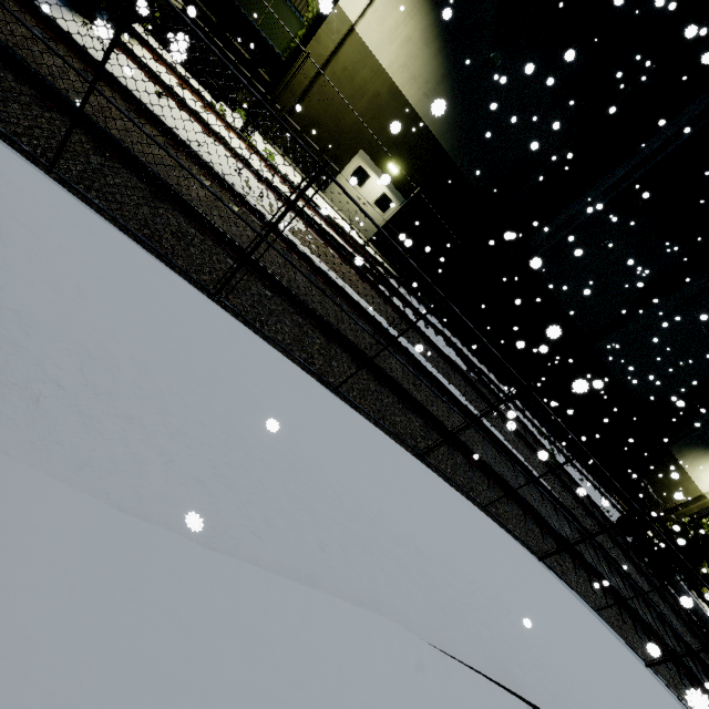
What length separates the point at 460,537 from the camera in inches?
210

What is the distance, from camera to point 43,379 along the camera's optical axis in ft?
8.16

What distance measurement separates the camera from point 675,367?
21531 mm

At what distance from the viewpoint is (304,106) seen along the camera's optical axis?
566 inches

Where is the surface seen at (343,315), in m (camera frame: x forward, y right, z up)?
(7.47, -0.22, 0.83)

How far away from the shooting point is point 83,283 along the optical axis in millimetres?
3195

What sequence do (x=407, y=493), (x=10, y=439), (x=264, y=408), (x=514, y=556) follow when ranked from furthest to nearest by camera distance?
1. (x=514, y=556)
2. (x=407, y=493)
3. (x=264, y=408)
4. (x=10, y=439)

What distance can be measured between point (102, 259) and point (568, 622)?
901cm

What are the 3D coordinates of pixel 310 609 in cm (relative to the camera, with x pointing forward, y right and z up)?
(263, -32, -190)

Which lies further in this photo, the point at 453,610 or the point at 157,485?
the point at 453,610

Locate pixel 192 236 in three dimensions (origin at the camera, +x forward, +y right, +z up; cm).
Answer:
(486, -223, 162)

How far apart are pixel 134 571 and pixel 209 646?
0.61m

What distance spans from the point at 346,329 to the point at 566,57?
509cm

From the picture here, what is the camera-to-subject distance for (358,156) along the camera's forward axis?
1541 centimetres

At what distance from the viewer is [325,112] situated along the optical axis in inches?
570

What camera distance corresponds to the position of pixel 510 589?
5461mm

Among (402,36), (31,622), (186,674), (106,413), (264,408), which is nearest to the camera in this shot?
(31,622)

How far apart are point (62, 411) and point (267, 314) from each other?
9.67ft

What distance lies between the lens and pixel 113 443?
8.52 feet

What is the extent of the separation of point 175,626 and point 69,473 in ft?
4.02

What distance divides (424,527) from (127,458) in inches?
147

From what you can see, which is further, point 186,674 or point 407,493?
point 407,493

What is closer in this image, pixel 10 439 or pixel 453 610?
pixel 10 439
